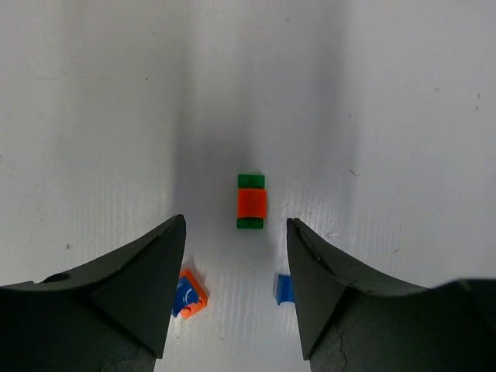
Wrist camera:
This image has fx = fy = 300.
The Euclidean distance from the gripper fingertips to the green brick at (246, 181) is 37mm.
